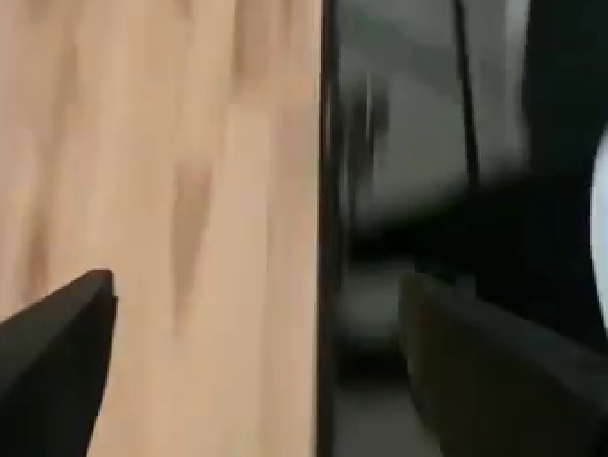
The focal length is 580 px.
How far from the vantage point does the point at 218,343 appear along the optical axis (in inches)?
15.79

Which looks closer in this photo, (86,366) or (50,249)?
(86,366)

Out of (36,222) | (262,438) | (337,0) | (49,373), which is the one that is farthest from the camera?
(337,0)

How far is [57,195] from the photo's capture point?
0.338 metres

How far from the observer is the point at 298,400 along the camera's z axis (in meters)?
0.440

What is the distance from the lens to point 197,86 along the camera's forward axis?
42.2 cm

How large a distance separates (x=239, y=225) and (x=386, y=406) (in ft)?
0.662

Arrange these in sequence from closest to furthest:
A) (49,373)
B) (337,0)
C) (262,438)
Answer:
(49,373)
(262,438)
(337,0)

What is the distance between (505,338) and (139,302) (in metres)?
0.314

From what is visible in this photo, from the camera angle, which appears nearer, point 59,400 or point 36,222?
point 59,400

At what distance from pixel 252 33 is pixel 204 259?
197 mm

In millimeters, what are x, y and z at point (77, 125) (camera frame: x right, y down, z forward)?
(-146, -66, 354)

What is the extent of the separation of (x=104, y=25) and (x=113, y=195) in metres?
0.120

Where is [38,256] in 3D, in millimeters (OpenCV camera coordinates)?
(-158, 17, 325)

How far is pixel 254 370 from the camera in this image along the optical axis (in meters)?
0.418

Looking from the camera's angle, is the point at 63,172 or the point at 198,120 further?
the point at 198,120

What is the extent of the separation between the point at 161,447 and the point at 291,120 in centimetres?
27.0

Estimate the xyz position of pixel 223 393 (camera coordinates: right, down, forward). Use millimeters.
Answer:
(-56, 113, 397)

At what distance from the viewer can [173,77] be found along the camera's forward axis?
1.344 ft

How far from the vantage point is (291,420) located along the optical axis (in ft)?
1.422

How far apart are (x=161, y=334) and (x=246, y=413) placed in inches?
3.42

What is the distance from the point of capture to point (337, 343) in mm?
474

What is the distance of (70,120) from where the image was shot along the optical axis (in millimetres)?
351
